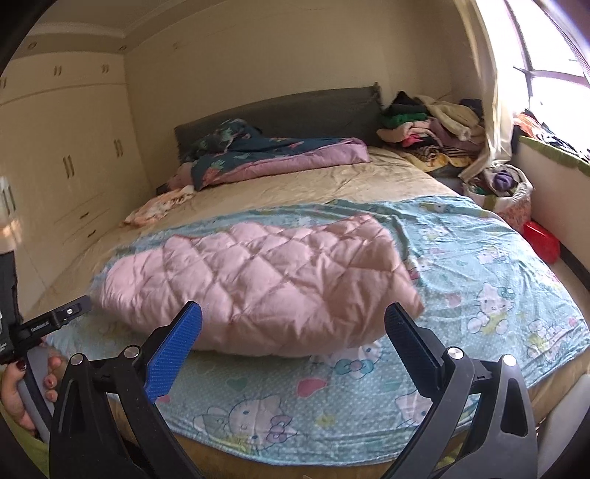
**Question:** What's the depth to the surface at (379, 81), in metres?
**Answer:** ~1.804 metres

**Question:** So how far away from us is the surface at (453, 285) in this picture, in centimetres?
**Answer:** ~32.1 centimetres

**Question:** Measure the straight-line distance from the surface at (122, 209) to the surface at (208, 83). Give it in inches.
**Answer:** ~68.7 inches

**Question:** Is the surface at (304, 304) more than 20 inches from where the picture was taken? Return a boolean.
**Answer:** false

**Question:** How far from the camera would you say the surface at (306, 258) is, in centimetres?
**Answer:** ~33.7 centimetres

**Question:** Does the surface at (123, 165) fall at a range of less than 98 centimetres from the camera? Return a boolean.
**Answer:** false

